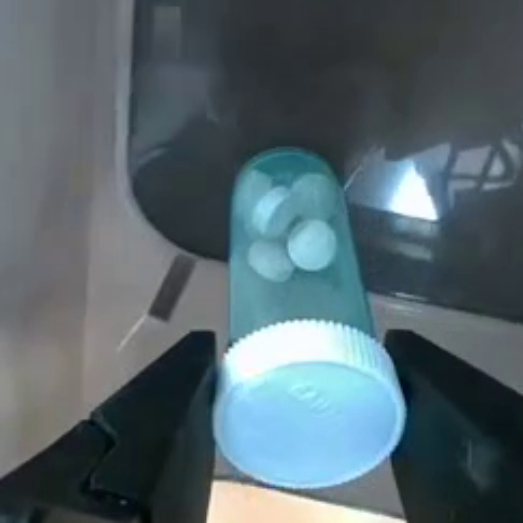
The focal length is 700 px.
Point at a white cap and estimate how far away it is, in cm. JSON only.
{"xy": [311, 399], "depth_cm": 8.9}
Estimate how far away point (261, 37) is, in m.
0.14
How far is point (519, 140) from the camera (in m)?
0.14
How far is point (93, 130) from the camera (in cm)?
15.2
